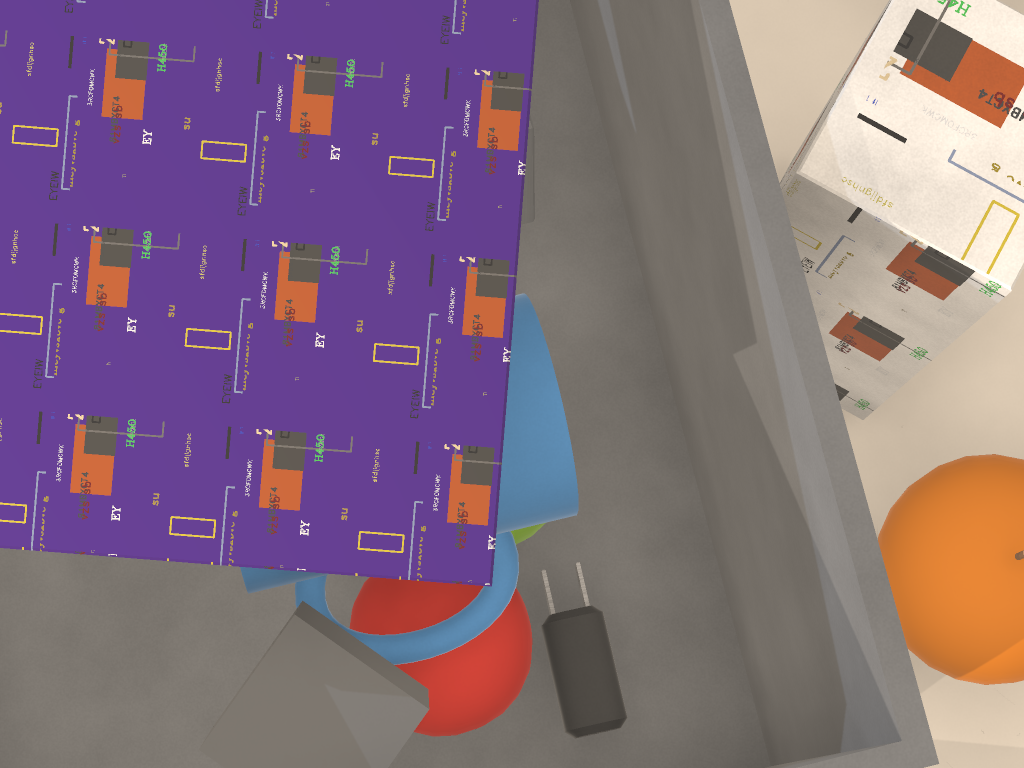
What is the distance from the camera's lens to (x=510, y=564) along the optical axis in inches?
30.05

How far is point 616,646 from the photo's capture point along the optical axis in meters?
0.856

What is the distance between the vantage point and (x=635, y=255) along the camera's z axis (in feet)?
2.900

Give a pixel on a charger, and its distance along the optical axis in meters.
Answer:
[582,666], 0.832 meters

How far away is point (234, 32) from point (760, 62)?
1.002ft

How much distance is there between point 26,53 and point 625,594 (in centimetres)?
32.0

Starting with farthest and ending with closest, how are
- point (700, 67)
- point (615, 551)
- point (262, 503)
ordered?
point (615, 551), point (700, 67), point (262, 503)

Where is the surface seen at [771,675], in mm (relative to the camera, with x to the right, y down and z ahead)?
(89, 100, 808)

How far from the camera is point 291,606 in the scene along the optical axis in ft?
2.795

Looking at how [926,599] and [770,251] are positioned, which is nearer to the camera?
[770,251]

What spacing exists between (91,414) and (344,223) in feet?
0.288

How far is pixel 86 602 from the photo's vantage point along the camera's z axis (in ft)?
2.782

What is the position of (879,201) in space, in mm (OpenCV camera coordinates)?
(106, -52, 675)

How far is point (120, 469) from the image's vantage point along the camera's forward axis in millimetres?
651

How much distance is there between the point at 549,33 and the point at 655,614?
0.739ft

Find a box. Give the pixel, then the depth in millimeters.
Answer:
(913, 191), 676 millimeters

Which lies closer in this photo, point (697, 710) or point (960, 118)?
point (960, 118)

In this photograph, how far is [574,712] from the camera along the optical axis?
0.830 m

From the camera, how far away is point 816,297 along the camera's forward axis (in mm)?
772
